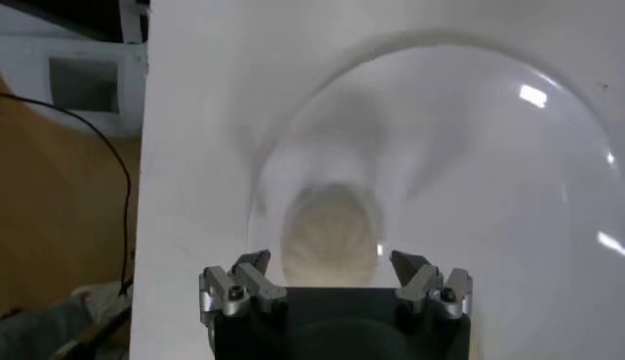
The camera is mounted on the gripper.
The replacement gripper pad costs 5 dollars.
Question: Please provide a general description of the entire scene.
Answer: A black gripper with metallic fittings is positioned above a white surface, close to a pale, rounded object. A large, round, shiny item with bright reflections occupies much of the right side. On the left, beyond the edge of the white surface, a dark cable hangs in front of a brownish area.

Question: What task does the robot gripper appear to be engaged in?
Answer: Reaching for a pale, rounded object

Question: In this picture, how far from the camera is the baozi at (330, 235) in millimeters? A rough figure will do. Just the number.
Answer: 282

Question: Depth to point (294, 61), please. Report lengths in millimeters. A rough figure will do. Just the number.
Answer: 278

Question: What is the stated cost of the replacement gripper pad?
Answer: 5 dollars

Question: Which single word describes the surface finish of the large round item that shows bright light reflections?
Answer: Glossy

